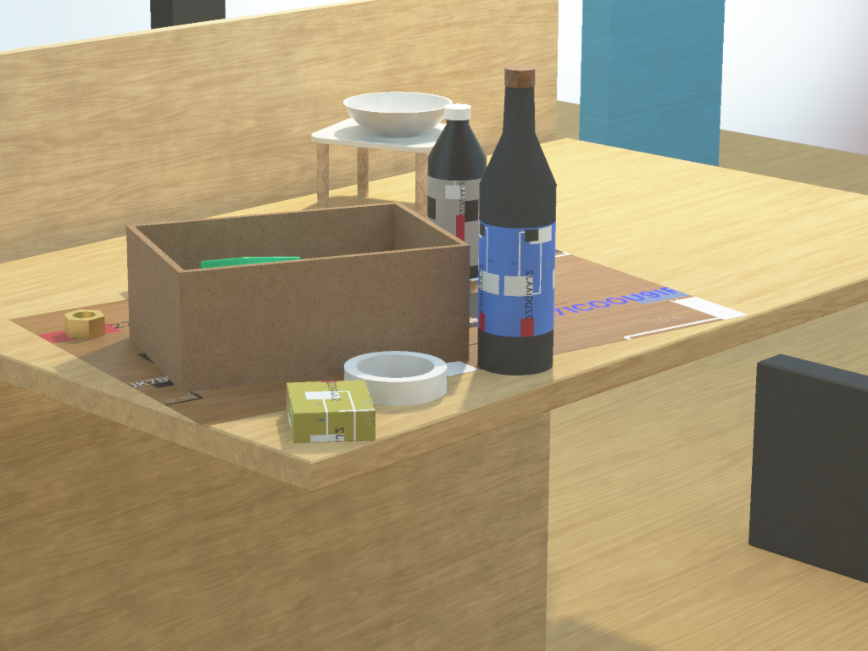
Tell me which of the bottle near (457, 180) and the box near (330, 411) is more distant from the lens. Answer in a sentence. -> Comparing how far the bottle near (457, 180) and the box near (330, 411) are from the camera, the farther is the bottle.
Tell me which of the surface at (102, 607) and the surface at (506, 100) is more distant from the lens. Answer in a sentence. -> Comparing how far the surface at (102, 607) and the surface at (506, 100) are from the camera, the farther is the surface at (102, 607).
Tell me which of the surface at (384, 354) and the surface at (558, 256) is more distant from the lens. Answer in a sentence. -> Comparing how far the surface at (384, 354) and the surface at (558, 256) are from the camera, the farther is the surface at (558, 256).
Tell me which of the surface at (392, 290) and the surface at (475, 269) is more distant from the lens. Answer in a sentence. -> Comparing how far the surface at (392, 290) and the surface at (475, 269) are from the camera, the farther is the surface at (475, 269).
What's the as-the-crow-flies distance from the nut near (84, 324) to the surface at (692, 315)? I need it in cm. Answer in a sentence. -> The 3D distance between the nut near (84, 324) and the surface at (692, 315) comes to 65 cm.
